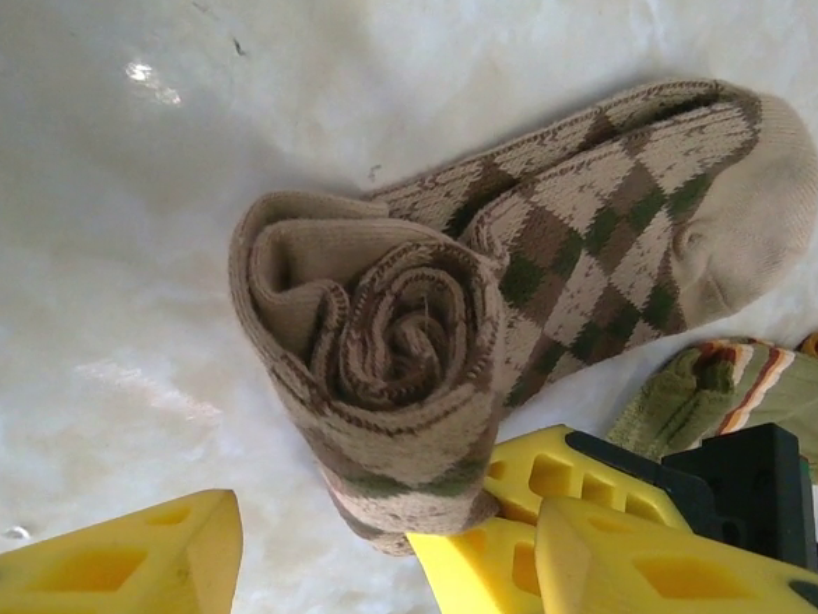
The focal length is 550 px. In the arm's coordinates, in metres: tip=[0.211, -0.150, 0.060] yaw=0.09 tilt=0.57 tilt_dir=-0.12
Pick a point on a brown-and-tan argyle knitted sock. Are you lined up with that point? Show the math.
Brown-and-tan argyle knitted sock: pixel (414, 309)
Where the gripper would land: (358, 479)
Offset right in the picture ~ 0.018 m
Offset up in the picture ~ 0.025 m
Picture right, in the arm's axes = (cos(yaw), sin(yaw)) = (cos(0.09), sin(0.09)) = (0.996, 0.090)
Picture up, in the arm's axes = (-sin(yaw), cos(yaw)) = (-0.090, 0.996)
Move = offset right * picture right + offset up * picture up = 0.018 * (0.996, 0.090) + 0.025 * (-0.090, 0.996) = (0.016, 0.027) m
Target = tip + move = (0.211, -0.150) + (0.016, 0.027) = (0.227, -0.123) m
Length of the move = sqrt(0.016**2 + 0.027**2) = 0.031 m
Lined up (within 0.02 m)? 0.031 >= 0.02, so no
